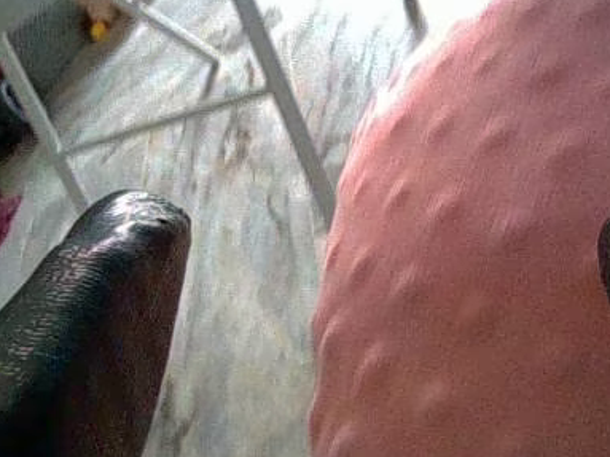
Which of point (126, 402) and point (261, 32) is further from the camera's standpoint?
point (261, 32)

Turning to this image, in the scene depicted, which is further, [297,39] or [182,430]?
[297,39]

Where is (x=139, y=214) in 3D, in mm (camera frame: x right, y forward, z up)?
(-23, 91, 2)

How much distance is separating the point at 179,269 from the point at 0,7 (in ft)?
1.61

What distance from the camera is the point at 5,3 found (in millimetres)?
503

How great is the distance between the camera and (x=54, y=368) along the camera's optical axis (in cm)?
6.4

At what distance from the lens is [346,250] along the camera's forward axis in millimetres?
194

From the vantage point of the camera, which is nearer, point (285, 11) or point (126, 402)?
point (126, 402)

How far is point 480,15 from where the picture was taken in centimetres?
20.1

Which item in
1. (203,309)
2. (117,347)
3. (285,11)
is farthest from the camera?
(285,11)

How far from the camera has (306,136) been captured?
2.230 ft

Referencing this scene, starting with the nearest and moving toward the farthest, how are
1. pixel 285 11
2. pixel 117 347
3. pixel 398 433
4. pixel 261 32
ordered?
pixel 117 347, pixel 398 433, pixel 261 32, pixel 285 11

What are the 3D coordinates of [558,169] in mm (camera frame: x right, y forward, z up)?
(58, 145, 14)

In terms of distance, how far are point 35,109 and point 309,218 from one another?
399mm

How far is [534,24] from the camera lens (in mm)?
181

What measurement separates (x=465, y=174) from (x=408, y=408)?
62mm

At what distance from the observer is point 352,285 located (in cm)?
18.2

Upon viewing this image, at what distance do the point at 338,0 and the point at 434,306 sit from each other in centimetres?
88.0

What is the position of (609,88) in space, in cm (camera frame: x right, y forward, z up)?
(7.3, 15.0, 3.4)

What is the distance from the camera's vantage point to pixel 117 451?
7.5 cm

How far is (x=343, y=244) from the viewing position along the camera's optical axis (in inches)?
7.74

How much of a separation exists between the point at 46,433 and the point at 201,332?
73.8 cm

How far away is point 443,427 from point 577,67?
0.316ft
